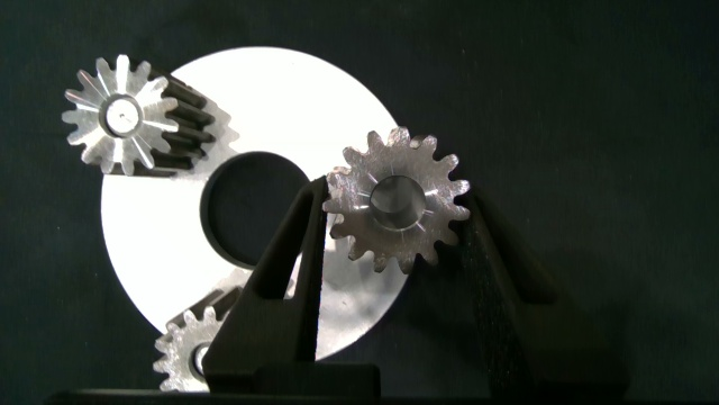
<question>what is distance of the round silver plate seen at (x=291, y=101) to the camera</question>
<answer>about 14.7 centimetres</answer>
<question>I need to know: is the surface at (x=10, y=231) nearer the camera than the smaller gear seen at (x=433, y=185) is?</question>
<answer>nope</answer>
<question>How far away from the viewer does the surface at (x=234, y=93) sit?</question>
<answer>about 14.7 centimetres</answer>
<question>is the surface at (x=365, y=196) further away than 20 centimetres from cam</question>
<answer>nope</answer>
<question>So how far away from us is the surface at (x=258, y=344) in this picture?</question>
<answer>about 6.9 centimetres</answer>
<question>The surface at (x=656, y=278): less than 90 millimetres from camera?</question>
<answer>nope</answer>
